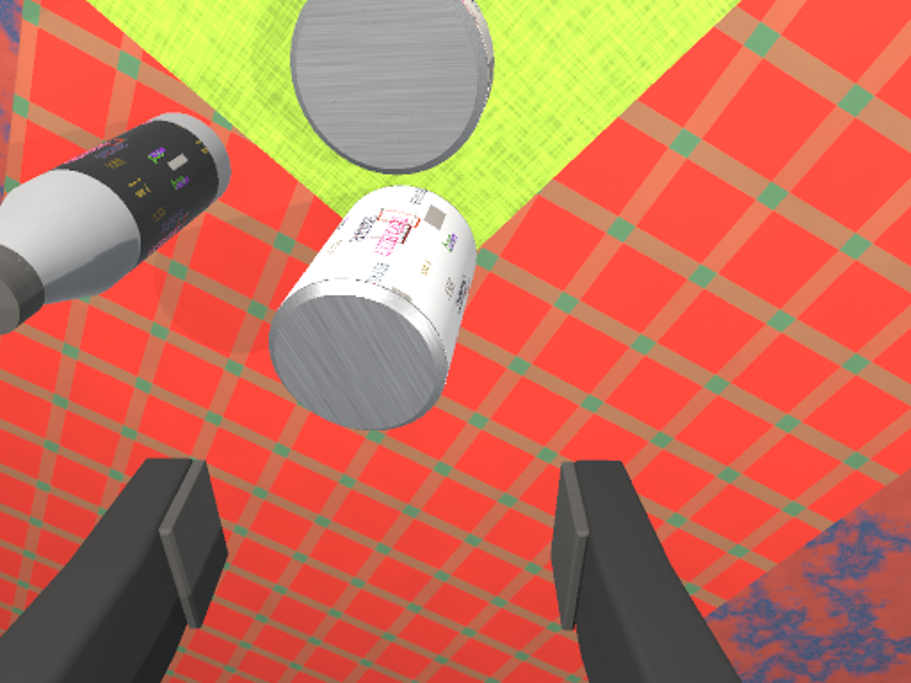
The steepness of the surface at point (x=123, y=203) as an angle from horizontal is 90°.
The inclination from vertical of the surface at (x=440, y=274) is 0°.
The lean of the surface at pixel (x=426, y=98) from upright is 90°.
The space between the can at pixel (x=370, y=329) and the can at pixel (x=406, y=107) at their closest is 1.5 cm.
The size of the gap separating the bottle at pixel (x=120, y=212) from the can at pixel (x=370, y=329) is 6.4 cm.
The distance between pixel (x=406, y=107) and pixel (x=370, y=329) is 9.9 cm.
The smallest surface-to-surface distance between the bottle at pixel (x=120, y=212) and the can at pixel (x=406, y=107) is 6.2 cm.
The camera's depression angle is 56°.
